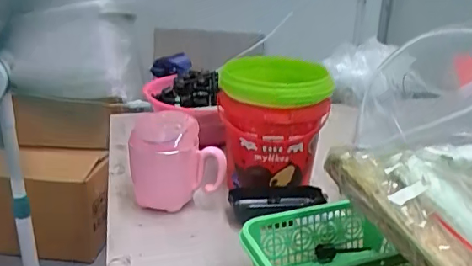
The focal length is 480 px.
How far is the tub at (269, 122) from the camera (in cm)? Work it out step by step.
Edge pixels: (275, 56), (275, 186)
Real span ~ 16.7 cm
Apparent span = 186 - 56 = 130 px
Distance = focal length * real span / apparent span = 480 * 16.7 / 130 = 61.7 cm
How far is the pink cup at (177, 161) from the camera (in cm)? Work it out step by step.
Edge pixels: (174, 111), (174, 212)
Real span ~ 12.1 cm
Apparent span = 212 - 111 = 101 px
Distance = focal length * real span / apparent span = 480 * 12.1 / 101 = 57.5 cm
